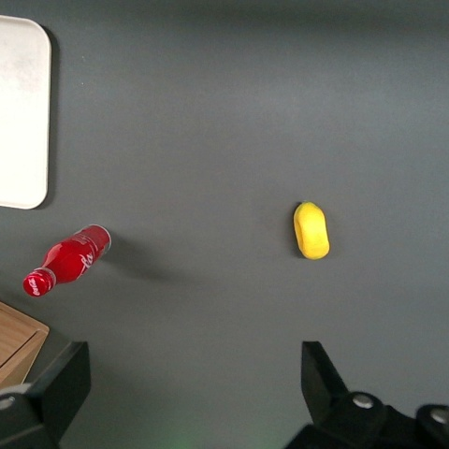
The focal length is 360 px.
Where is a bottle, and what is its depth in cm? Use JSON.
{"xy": [66, 261], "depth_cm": 43.5}
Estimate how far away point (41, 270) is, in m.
0.396
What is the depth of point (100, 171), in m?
0.539
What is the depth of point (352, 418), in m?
0.088
